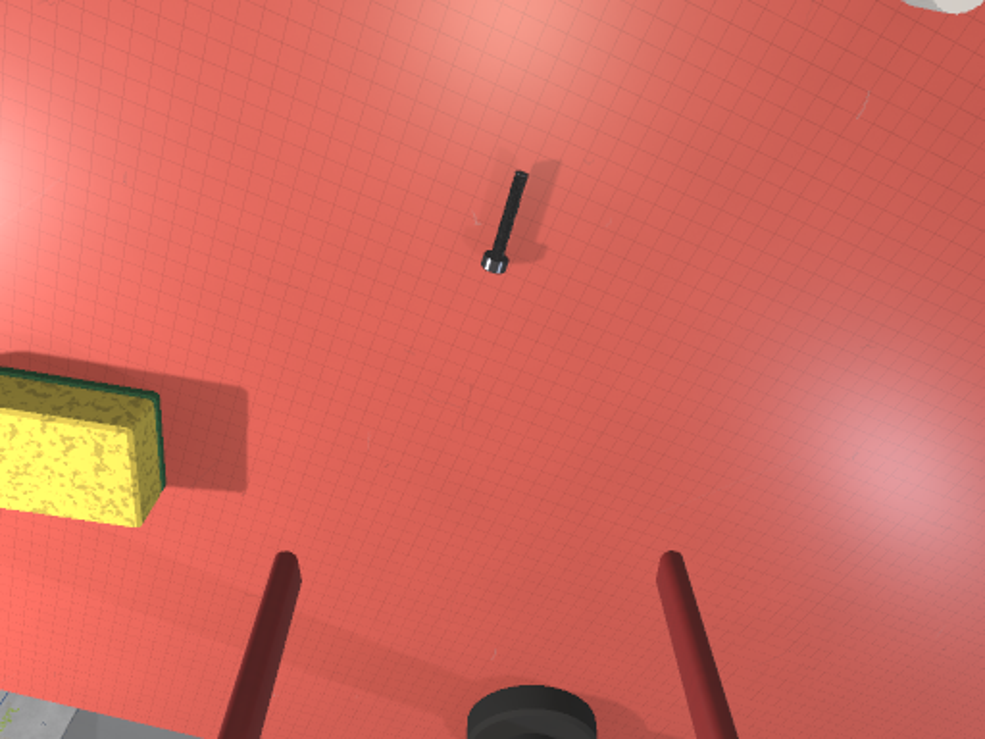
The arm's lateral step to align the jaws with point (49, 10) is sixteen centimetres left.
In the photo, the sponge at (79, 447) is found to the left of the gripper.
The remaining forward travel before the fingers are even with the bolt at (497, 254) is nineteen centimetres.
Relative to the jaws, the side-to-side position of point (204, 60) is ten centimetres left.
